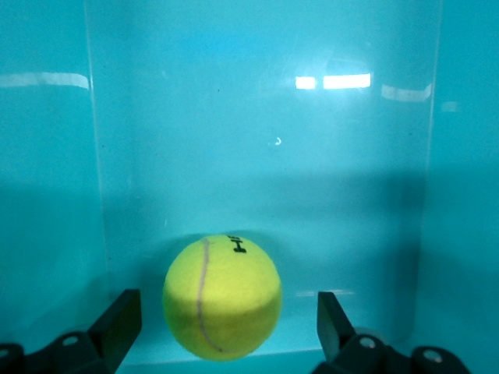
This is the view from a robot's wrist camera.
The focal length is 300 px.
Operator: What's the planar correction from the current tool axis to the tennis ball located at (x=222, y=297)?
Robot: left by 0.3 centimetres, then up by 1.0 centimetres
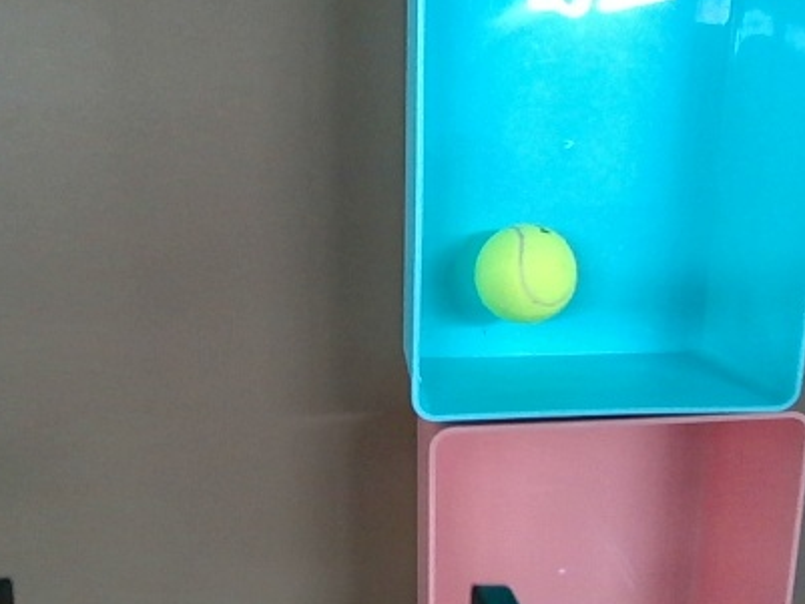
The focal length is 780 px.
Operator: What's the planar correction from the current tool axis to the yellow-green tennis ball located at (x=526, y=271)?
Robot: right by 15.8 centimetres, then up by 5.1 centimetres
